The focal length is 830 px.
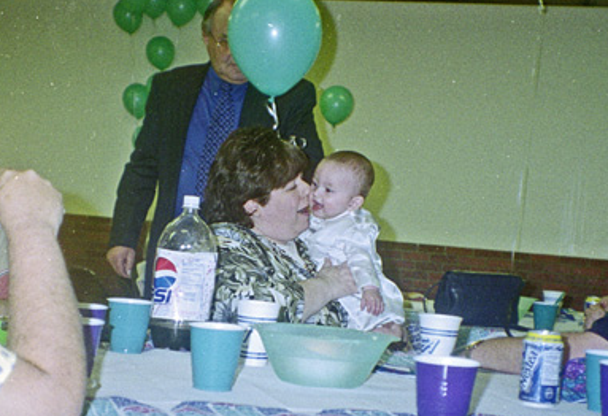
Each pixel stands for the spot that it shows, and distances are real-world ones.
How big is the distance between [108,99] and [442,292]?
4.86 meters

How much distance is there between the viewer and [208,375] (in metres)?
1.26

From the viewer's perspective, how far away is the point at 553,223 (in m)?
7.07

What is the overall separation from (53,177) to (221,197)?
604 centimetres

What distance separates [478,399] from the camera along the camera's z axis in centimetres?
140

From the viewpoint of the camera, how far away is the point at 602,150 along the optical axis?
23.0 ft

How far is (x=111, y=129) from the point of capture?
789 centimetres

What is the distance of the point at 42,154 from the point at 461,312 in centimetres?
537

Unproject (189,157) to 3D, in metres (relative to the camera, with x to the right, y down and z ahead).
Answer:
(-0.48, -0.21, 3.49)

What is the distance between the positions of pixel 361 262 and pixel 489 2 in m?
4.64

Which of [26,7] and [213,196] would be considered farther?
[26,7]

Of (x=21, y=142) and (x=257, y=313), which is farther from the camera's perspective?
(x=21, y=142)

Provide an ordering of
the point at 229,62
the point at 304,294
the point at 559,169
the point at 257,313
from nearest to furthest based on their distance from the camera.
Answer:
the point at 257,313, the point at 304,294, the point at 229,62, the point at 559,169

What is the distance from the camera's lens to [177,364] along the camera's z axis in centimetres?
151

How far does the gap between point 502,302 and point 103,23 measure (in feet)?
17.7

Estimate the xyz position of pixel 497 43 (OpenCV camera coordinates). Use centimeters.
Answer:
(165, -139, 725)

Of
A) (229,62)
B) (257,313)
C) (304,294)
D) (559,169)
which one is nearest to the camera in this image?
(257,313)

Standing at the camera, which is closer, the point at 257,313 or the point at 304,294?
the point at 257,313

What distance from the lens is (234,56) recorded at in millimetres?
3099

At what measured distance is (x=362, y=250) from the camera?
338cm

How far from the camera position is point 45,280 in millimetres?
1014

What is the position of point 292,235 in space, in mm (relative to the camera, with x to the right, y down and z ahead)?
(-35, 87, 2542)

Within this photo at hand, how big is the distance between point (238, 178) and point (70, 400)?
1.51m
